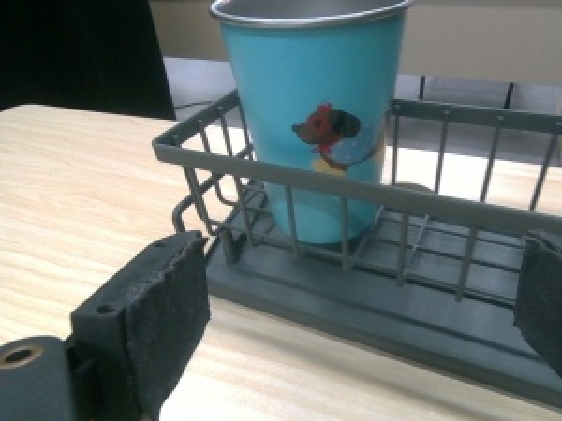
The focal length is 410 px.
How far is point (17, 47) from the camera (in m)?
0.957
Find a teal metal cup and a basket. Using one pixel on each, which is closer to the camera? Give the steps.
Teal metal cup: at (313, 49), depth ≈ 14.9 cm
Basket: at (401, 313), depth ≈ 21.6 cm
Depths: 14.9 < 21.6
Closer to the camera: teal metal cup
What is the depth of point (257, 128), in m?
0.185
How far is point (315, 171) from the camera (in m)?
0.185
